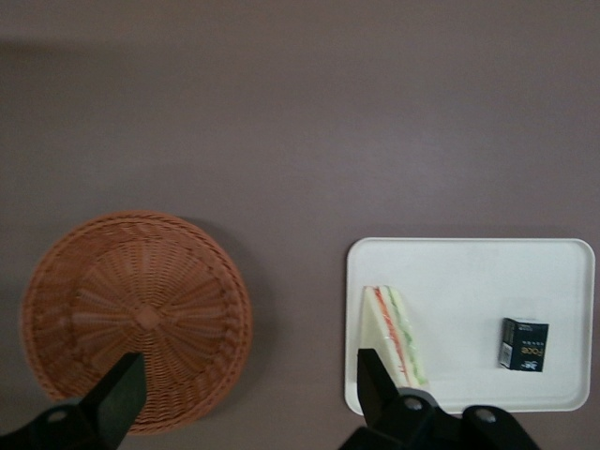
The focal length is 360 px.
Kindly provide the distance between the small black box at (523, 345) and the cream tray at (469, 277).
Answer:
Looks like 12.4cm.
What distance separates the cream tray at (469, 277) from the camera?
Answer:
54.4cm from the camera.
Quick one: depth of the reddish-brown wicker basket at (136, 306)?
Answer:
50.6cm, roughly.
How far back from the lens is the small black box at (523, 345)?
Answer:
It's 53.2cm away.
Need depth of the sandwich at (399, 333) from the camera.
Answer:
About 48.8cm from the camera.
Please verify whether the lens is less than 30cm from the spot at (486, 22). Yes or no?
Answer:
No
